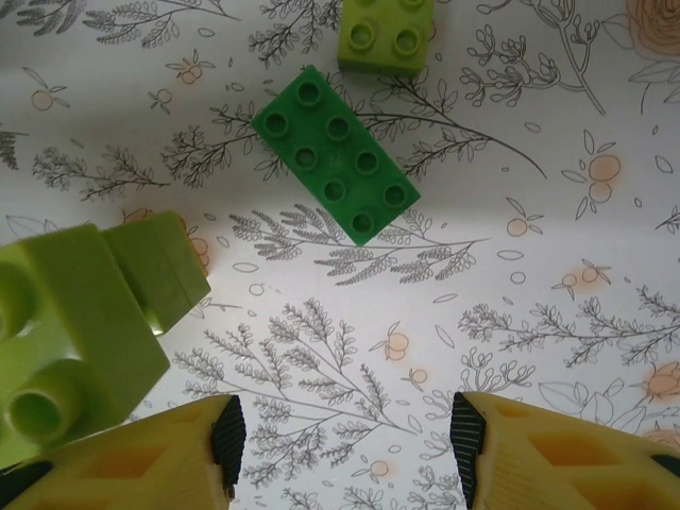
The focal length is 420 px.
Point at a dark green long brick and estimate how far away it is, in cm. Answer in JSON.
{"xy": [335, 155], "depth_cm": 15.5}
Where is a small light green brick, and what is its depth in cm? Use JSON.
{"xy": [387, 33], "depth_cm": 14.5}
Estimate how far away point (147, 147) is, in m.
0.175
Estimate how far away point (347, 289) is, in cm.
18.7
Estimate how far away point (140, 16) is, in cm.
16.4
